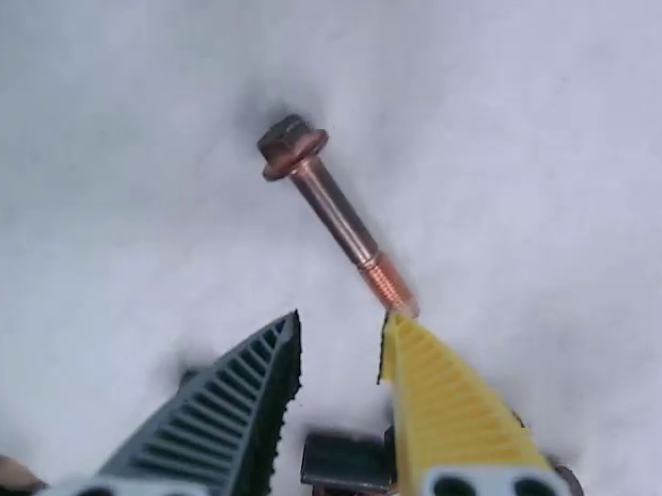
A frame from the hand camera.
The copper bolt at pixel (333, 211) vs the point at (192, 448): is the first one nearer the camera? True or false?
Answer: False
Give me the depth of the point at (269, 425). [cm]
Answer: 10.0 cm
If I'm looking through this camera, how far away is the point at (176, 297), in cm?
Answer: 17.0 cm
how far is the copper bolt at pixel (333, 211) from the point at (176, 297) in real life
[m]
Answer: 0.067 m
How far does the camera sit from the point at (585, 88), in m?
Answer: 0.131 m
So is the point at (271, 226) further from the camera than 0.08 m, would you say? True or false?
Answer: True
